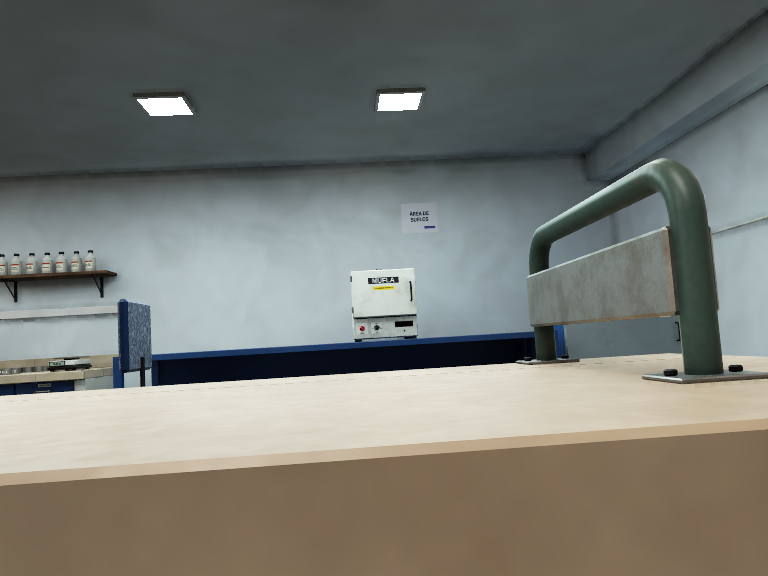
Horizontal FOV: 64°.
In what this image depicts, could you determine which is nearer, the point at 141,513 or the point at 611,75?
the point at 141,513

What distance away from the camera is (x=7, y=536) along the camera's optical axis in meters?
0.244

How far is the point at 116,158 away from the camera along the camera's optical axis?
15.201ft

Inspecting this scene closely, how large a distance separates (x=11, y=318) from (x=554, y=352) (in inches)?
198.84

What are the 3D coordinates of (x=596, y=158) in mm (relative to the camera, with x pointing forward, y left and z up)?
(5019, -1730, 1054)

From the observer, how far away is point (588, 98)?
3995mm

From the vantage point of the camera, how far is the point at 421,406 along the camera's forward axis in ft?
1.315

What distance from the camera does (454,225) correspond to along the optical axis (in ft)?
16.807

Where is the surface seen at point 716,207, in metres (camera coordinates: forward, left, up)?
(3.792, -2.045, 0.495)

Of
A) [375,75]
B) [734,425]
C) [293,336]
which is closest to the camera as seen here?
[734,425]

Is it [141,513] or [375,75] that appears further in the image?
[375,75]

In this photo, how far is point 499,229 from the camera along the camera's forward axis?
5.144m

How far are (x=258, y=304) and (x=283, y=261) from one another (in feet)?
1.315

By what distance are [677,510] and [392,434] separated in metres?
0.127

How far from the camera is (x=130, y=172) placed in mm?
4991

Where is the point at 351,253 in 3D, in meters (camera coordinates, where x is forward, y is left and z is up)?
(5.048, 0.266, 0.282)

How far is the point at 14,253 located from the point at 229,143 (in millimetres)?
2012

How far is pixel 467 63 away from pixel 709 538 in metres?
3.399

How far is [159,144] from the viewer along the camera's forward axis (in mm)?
4380

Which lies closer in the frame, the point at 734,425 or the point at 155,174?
the point at 734,425

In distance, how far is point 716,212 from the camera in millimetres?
3795

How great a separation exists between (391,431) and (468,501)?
57 millimetres

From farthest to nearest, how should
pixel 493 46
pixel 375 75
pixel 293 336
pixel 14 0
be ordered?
pixel 293 336
pixel 375 75
pixel 493 46
pixel 14 0
